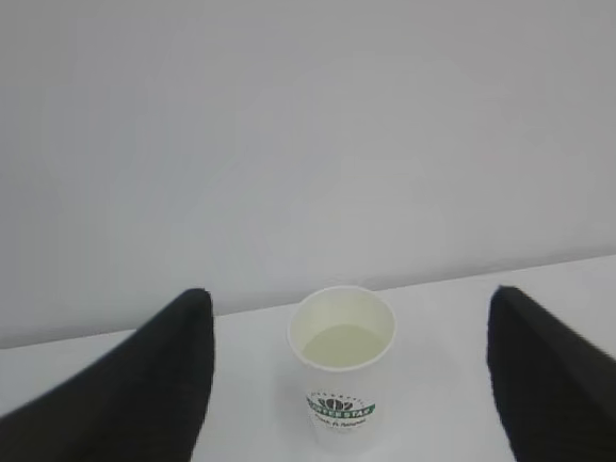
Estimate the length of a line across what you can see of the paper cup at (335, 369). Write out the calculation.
Physical span ≈ 6.3 cm
Edges: (302, 369), (388, 369)
Span in the image = 388 - 302 = 86 px
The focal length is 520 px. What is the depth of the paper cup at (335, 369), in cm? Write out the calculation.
Depth = focal length * physical span / span in the image = 520 * 6.3 / 86 = 38.1 cm
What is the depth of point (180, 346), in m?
0.094
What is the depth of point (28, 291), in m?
0.547
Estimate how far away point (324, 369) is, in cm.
35.7
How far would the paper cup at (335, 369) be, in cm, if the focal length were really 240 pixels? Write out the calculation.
Depth = focal length * physical span / span in the image = 240 * 6.3 / 86 = 17.6 cm
